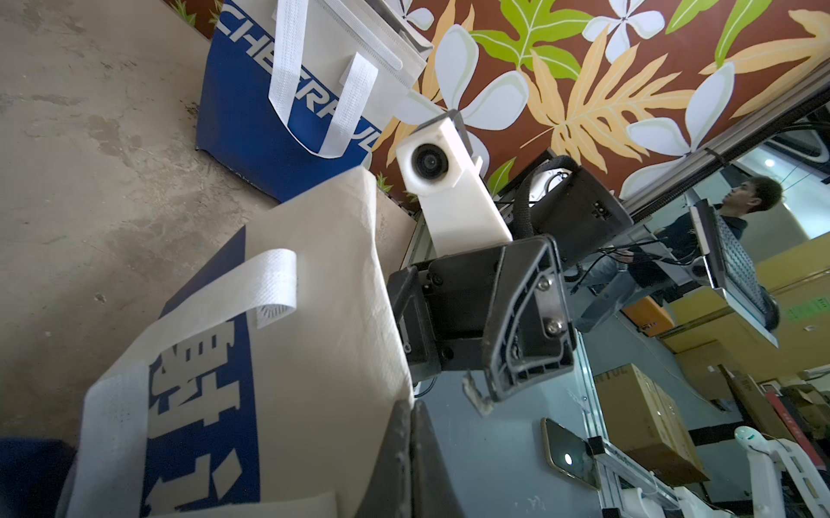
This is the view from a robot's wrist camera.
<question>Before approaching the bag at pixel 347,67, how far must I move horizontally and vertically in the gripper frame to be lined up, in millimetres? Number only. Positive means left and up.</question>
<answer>[67, 114]</answer>
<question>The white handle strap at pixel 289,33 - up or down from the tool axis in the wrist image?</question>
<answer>up</answer>
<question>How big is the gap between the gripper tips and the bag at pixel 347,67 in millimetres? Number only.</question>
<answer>318</answer>
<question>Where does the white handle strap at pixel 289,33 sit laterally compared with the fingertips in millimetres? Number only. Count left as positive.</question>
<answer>117</answer>
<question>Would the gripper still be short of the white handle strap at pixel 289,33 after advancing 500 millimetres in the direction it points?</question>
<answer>no</answer>
